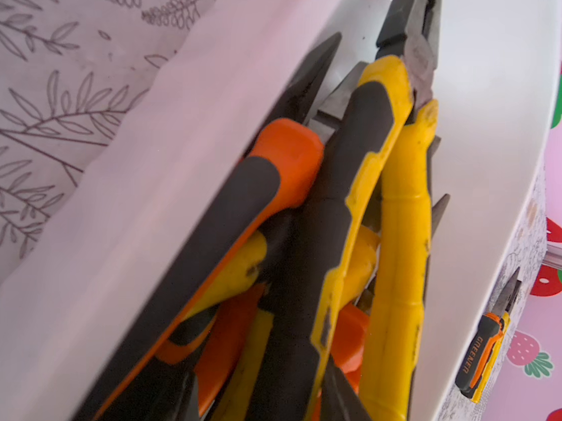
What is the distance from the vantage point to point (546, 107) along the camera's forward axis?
6.20 inches

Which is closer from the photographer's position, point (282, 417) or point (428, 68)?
point (282, 417)

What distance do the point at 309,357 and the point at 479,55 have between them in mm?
149

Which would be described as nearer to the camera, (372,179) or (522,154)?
(372,179)

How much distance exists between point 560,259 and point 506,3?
80.1cm

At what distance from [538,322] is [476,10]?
801 millimetres

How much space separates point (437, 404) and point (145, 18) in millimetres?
177

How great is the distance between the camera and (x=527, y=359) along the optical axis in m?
0.721

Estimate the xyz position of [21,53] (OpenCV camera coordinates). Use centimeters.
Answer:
(-6.2, -3.5, 7.6)

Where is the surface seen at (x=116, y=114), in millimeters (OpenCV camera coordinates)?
(-48, -26, 94)

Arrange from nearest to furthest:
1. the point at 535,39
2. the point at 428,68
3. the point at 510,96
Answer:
the point at 428,68 < the point at 535,39 < the point at 510,96

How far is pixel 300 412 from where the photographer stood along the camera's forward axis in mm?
87

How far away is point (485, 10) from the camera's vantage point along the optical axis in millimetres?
138

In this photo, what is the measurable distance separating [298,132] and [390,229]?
45 millimetres

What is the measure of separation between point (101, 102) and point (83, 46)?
14mm

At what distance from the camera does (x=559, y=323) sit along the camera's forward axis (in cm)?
71.8

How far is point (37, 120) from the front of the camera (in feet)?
0.268

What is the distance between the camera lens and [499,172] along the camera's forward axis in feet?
0.563

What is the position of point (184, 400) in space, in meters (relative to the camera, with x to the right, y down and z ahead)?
(-0.023, 0.042, 0.082)

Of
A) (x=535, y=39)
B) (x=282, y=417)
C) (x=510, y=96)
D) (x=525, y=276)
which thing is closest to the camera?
(x=282, y=417)

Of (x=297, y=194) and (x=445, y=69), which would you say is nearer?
(x=297, y=194)

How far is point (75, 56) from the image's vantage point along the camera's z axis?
0.083 m

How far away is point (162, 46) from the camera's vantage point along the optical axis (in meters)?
0.097
